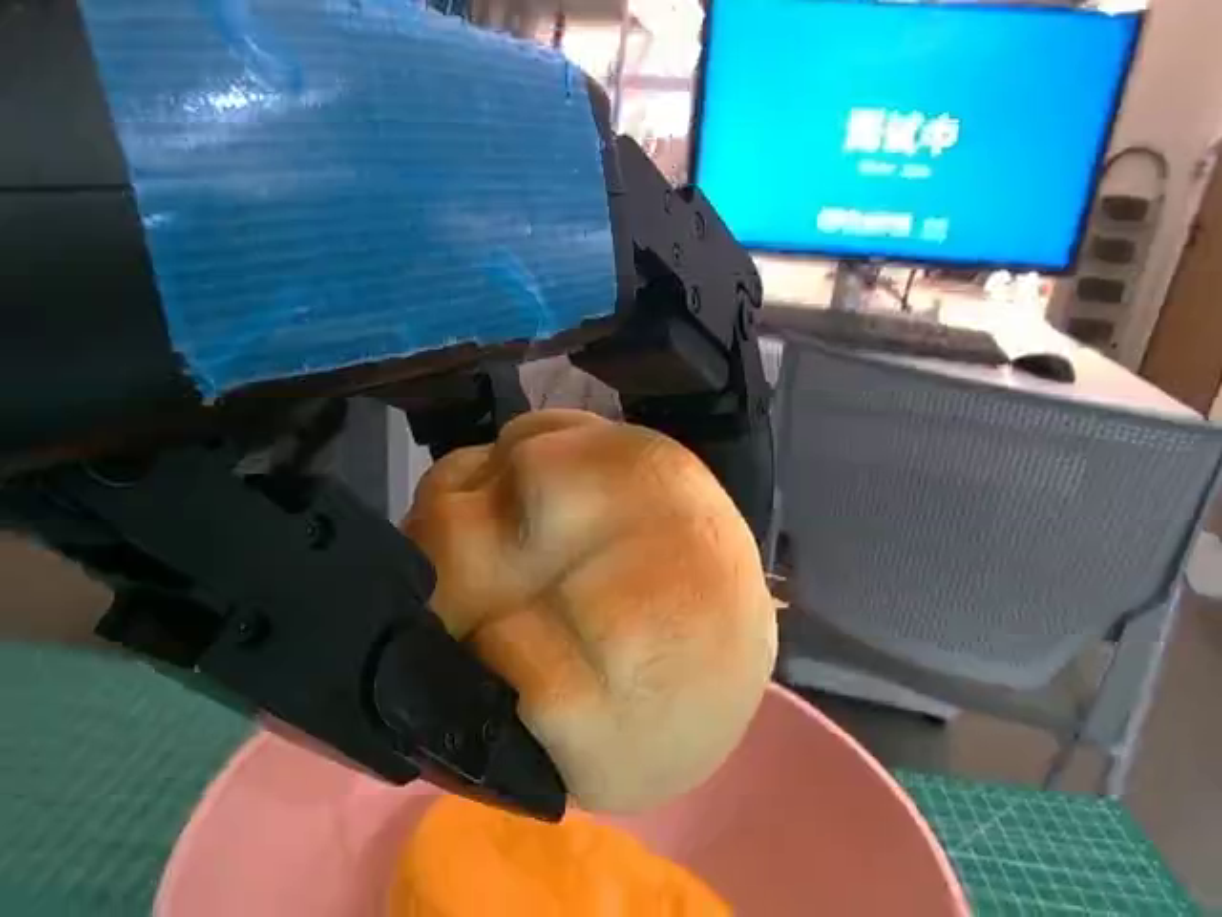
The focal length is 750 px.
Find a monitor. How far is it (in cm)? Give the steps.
Position in the image: (892, 132)
Opposite edges: (696, 116), (1106, 143)
Span in pixels = √((1106 - 696)² + (143 - 116)²) = 411 px
Real span ≈ 54.2 cm
Distance from the camera = focal length · real span / span in pixels = 750 · 54.2 / 411 = 98.9 cm
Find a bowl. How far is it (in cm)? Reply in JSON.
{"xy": [804, 830], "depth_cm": 25.4}
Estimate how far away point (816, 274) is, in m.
1.194
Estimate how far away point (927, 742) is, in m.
1.384
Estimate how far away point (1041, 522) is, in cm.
77.9
